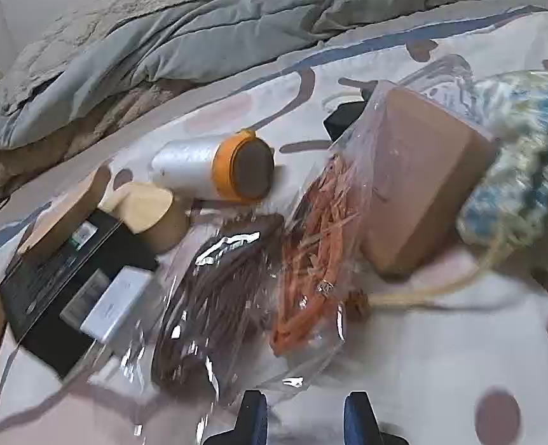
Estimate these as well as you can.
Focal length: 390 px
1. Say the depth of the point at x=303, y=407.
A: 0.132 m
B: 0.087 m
A
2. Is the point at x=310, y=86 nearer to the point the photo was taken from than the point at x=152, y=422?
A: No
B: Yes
A
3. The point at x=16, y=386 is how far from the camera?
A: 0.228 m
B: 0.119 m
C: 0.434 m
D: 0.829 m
A
